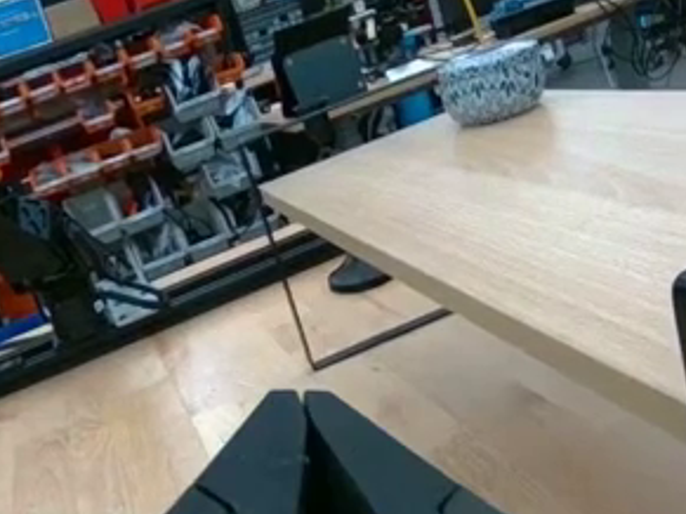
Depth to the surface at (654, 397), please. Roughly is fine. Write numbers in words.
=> Eighteen centimetres
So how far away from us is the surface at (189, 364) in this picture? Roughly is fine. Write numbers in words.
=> Sixty-five centimetres
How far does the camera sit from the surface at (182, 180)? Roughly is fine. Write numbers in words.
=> Two hundred fifty-six centimetres
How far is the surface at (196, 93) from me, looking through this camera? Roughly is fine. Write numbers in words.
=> Two hundred forty-seven centimetres
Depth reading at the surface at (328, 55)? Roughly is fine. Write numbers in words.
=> Two hundred fifty-two centimetres
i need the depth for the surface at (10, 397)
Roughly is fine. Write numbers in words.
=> Seventy centimetres
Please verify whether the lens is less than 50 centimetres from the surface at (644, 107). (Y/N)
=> Y
